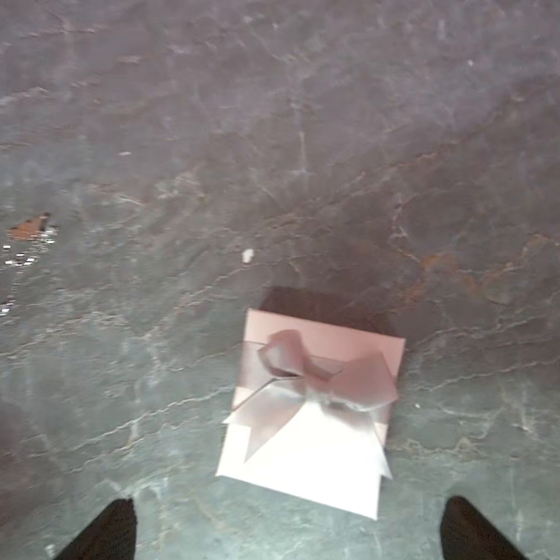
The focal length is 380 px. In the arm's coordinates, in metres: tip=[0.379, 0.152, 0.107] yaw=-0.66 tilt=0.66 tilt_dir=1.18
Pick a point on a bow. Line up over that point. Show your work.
Bow: at (353, 392)
Going straight down, the gripper lands at: (316, 463)
Gap right in the image ≈ 0.017 m
Gap up in the image ≈ 0.029 m
Image right, in the arm's axes = (cos(yaw), sin(yaw)) = (cos(-0.66), sin(-0.66)) = (0.790, -0.613)
Image up, in the arm's axes = (-sin(yaw), cos(yaw)) = (0.613, 0.790)
Move = gap right · image right + gap up · image up = 0.017 · (0.790, -0.613) + 0.029 · (0.613, 0.790) = (0.031, 0.012) m
Goal = tip + move = (0.379, 0.152) + (0.031, 0.012) = (0.410, 0.164) m
Length of the move = √(0.031² + 0.012²) = 0.033 m
Lined up to begin with (within 0.02 m)? 0.033 ≥ 0.02, so no
